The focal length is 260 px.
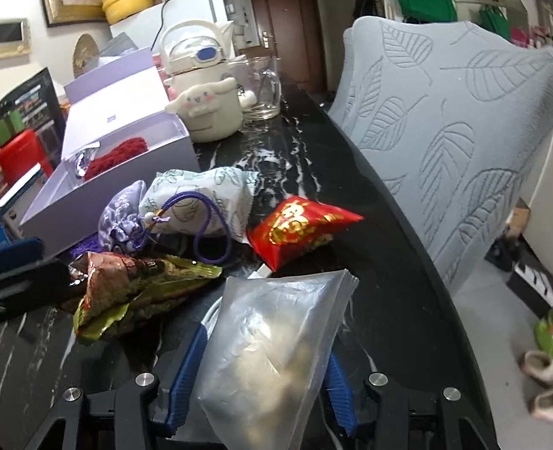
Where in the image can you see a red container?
(19,156)

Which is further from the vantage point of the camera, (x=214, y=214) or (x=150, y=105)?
(x=150, y=105)

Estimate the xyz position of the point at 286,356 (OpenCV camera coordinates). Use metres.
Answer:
(0.004, 0.047, 0.085)

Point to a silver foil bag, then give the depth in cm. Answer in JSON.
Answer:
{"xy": [271, 351], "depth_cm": 8.9}

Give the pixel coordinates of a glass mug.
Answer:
(262,88)

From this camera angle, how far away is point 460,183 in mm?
249

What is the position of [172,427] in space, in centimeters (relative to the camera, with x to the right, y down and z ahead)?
(-3.0, 5.8, 5.4)

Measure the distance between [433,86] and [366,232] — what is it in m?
0.280

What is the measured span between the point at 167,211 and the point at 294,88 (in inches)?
23.39

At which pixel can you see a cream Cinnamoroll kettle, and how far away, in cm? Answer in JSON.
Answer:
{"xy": [208, 92], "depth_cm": 30.2}

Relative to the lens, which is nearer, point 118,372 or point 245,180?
point 118,372

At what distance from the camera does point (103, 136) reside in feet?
1.196

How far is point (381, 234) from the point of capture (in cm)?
18.8

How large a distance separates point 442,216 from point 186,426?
12.79 inches

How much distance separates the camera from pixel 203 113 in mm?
319

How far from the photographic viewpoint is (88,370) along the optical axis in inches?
4.73

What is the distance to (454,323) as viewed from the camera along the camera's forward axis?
0.124m

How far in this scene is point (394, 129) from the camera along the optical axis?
0.367 metres

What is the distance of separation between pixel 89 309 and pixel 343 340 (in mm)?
134

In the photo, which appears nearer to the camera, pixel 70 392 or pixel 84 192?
pixel 70 392

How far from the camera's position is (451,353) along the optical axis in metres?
0.110
